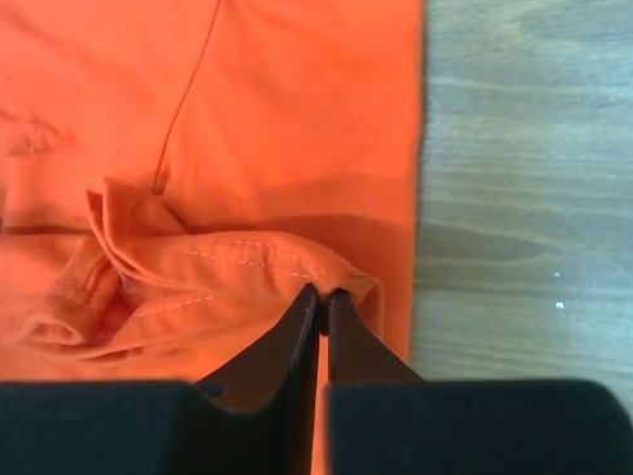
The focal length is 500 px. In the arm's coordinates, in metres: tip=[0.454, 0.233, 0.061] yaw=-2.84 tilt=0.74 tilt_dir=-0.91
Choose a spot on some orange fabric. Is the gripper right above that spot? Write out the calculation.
Orange fabric: pixel (180, 101)
Going straight down, the gripper lands at: (356, 265)
Offset right in the picture ≈ -0.066 m
Offset up in the picture ≈ 0.059 m
Picture right, in the arm's axes = (cos(yaw), sin(yaw)) = (cos(-2.84), sin(-2.84)) = (-0.955, -0.297)
Picture up, in the arm's axes = (-sin(yaw), cos(yaw)) = (0.297, -0.955)
Move = offset right × picture right + offset up × picture up = -0.066 × (-0.955, -0.297) + 0.059 × (0.297, -0.955) = (0.081, -0.037) m
New position = tip + move = (0.454, 0.233) + (0.081, -0.037) = (0.535, 0.196) m
Distance to move = √(0.081² + (-0.037)²) = 0.089 m
Lined up (within 0.02 m)? 0.089 ≥ 0.02, so no
